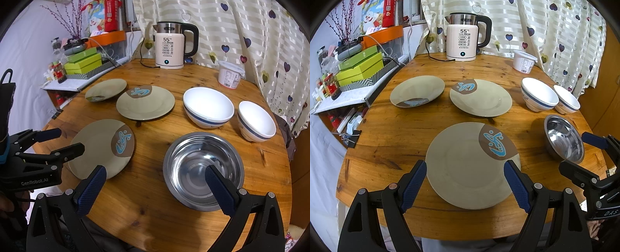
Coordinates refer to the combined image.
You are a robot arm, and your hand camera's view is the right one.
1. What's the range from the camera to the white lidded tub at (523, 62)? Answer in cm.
40.7
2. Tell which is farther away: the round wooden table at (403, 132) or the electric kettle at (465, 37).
electric kettle
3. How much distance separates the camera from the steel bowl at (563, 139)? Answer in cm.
21.6
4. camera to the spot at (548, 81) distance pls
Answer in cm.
44.6
